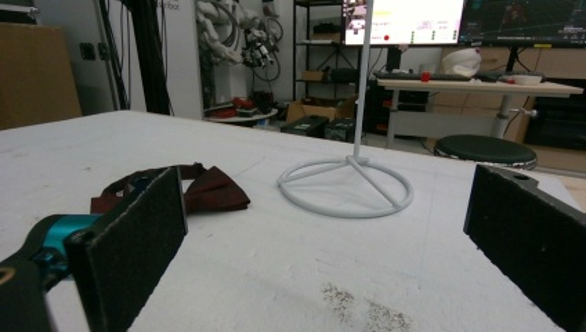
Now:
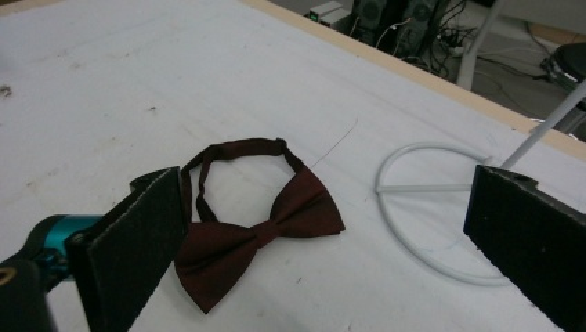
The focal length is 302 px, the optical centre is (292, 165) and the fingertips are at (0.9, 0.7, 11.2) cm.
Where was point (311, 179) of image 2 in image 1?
[219, 173]
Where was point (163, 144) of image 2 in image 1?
[94, 184]
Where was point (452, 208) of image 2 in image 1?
[341, 186]
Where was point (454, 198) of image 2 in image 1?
[343, 182]
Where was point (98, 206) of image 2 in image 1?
[21, 222]
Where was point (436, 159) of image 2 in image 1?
[327, 167]
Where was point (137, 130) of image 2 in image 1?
[70, 180]
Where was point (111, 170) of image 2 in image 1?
[39, 201]
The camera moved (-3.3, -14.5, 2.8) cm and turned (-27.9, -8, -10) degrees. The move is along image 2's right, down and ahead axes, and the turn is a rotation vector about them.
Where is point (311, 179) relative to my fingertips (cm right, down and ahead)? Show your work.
Same point in image 1: (219, 173)
Lens distortion: small
Without the rotation = (219, 173) rotated by (27.9, 8, 10) degrees = (270, 7)
Parallax in y = 7 - 179 = -172 px
Pixels from centre = 7 - 165 = -158 px
Depth = (focal length * move down - pixels from centre * move ahead) / parallax = (302 * (-14.5) - (-158) * 2.8) / (-172) = (-4379 - (-442.4)) / (-172) = -3936.6 / (-172) = 22.9 cm
Right of the camera = (x - centre x) * depth / focal length = (311 - 292) * 22.9 / 302 = 1.4 cm
Down from the camera = (y - centre y) * depth / focal length = (179 - 165) * 22.9 / 302 = 1.1 cm
From the fingertips = (right, down, depth) - fingertips = (1.4, 1.1, 22.9) - (0.9, 0.7, 11.2) = (0.5, 0.4, 11.7) cm
Between the fingers? no
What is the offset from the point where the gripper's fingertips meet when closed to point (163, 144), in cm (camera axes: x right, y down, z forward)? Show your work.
Same point in image 1: (94, 184)
Lens distortion: small
Without the rotation = (94, 184) rotated by (27.9, 8, 10) degrees = (144, 0)
Parallax in y = 0 - 144 = -144 px
Pixels from centre = 0 - 165 = -165 px
Depth = (focal length * move down - pixels from centre * move ahead) / parallax = (302 * (-14.5) - (-165) * 2.8) / (-144) = (-4379 - (-462)) / (-144) = -3917 / (-144) = 27.2 cm
Right of the camera = (x - centre x) * depth / focal length = (163 - 292) * 27.2 / 302 = -11.6 cm
Down from the camera = (y - centre y) * depth / focal length = (144 - 165) * 27.2 / 302 = -1.9 cm
From the fingertips = (right, down, depth) - fingertips = (-11.6, -1.9, 27.2) - (0.9, 0.7, 11.2) = (-12.5, -2.6, 16.0) cm
Between the fingers? no
